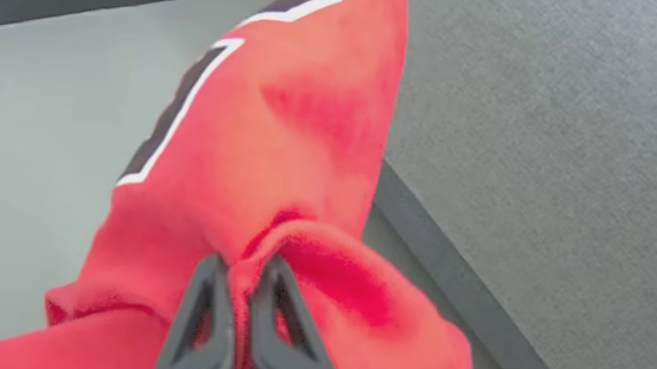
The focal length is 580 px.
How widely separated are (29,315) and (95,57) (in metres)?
0.303

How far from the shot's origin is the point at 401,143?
47.6 centimetres

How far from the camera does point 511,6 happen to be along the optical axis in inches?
15.19

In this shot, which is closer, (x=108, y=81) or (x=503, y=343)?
(x=503, y=343)

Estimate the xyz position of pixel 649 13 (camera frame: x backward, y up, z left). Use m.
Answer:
(-0.347, 0.092, -0.172)

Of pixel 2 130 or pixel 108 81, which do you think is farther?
pixel 108 81

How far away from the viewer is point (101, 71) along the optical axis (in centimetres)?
58.7

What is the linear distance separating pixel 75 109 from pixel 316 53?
0.473 meters

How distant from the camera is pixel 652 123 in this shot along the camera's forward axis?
0.347 metres

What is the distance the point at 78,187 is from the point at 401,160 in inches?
11.12

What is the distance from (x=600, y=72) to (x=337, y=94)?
26.5 centimetres

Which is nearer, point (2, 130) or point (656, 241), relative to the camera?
point (656, 241)

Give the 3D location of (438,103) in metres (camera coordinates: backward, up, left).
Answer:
(-0.438, 0.057, -0.077)

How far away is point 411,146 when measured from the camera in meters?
0.471

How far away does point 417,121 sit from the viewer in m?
0.458

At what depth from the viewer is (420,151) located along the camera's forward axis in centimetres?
46.5

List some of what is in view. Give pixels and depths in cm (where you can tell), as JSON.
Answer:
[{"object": "sofa", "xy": [656, 192], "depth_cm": 35.1}, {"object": "red jersey", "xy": [276, 118]}]

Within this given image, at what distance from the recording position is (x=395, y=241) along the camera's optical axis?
55.3 cm
